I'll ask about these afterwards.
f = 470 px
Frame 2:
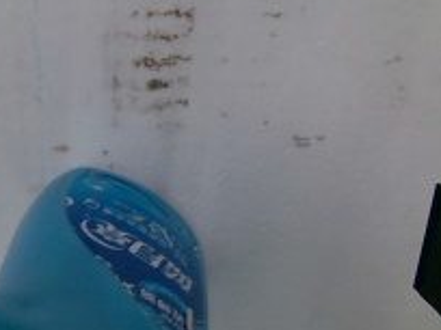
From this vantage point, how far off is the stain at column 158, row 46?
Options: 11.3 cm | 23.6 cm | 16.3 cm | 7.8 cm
23.6 cm
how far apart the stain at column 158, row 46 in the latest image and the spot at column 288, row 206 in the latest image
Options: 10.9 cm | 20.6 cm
10.9 cm
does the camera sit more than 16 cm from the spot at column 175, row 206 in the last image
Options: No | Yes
Yes
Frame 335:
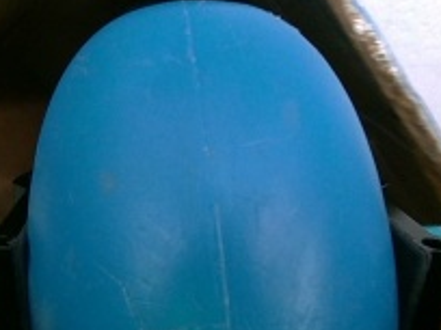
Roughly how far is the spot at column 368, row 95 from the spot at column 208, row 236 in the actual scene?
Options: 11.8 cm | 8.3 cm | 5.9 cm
5.9 cm
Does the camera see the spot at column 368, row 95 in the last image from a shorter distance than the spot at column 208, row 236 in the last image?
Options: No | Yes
No
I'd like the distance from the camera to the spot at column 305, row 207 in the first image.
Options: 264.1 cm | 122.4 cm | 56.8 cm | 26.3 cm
26.3 cm
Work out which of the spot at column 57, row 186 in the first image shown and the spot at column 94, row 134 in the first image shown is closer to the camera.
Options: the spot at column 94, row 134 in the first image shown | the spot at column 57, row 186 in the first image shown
the spot at column 57, row 186 in the first image shown
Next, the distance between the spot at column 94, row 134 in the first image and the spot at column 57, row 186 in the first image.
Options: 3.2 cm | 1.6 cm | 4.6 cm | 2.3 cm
4.6 cm
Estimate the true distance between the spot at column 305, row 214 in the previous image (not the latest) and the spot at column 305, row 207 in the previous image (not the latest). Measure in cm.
0.4 cm
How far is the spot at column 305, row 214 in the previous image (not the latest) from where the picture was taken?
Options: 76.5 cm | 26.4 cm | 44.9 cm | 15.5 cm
26.4 cm
